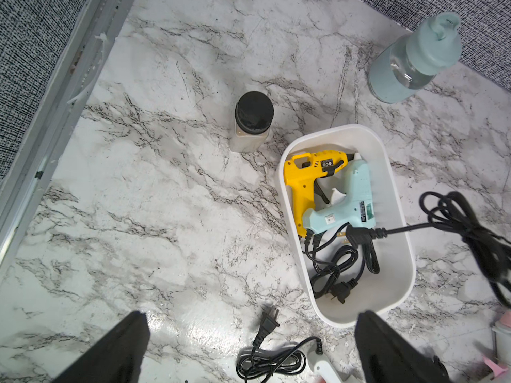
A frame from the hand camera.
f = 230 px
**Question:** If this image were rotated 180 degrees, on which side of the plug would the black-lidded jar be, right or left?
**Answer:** right

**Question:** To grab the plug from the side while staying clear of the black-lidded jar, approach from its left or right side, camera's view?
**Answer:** right

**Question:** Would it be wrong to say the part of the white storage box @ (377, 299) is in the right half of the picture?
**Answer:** no

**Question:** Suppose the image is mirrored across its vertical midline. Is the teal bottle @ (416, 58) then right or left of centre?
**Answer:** left

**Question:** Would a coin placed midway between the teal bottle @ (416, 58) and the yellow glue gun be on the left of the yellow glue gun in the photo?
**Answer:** no

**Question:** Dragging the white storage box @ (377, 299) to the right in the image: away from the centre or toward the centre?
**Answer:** away from the centre

